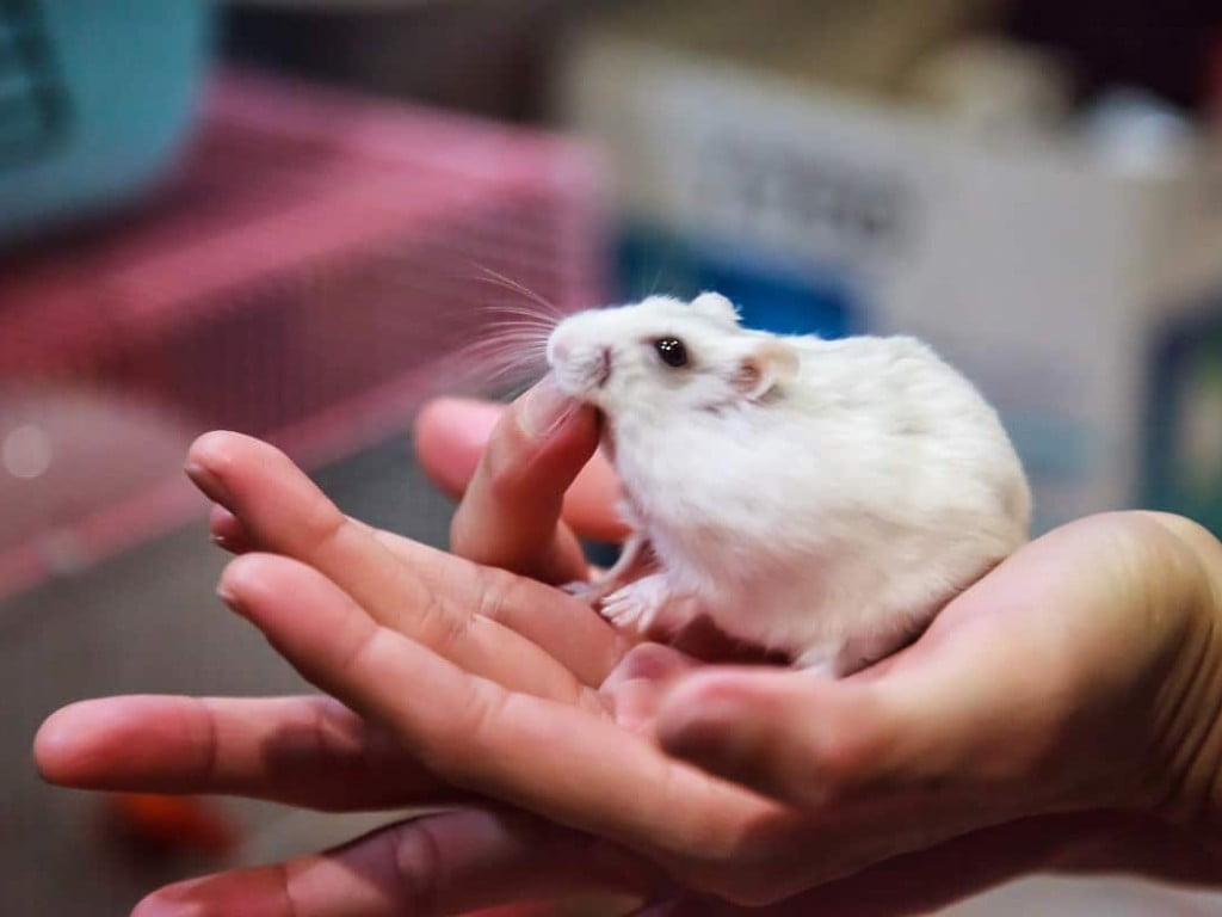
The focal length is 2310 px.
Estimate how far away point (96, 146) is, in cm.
51.3
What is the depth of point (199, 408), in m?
0.500
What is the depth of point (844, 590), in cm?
34.1
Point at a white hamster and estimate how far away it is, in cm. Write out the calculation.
Position in the image: (790, 477)
Opposite edges: (548, 359), (1003, 558)
Size in pixels = sqrt((1003 - 548)**2 + (558 - 359)**2) = 497 px
True size ~ 7.5 cm
Distance from the camera = focal length * true size / size in pixels = 2310 * 7.5 / 497 = 34.9 cm
